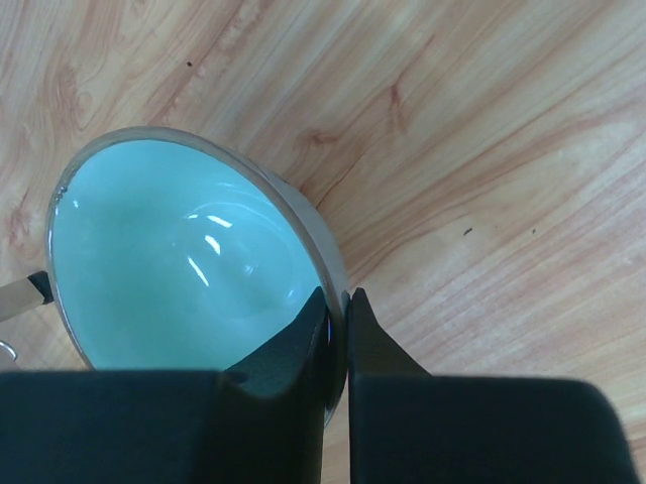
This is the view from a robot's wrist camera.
**depth from camera for the point at (499, 100)
In centimetres, please.**
~15.3 cm

**depth from camera for the point at (191, 211)
In centimetres, please.**
~17.3 cm

**depth from camera for the point at (153, 360)
In centimetres, please.**
~17.9 cm

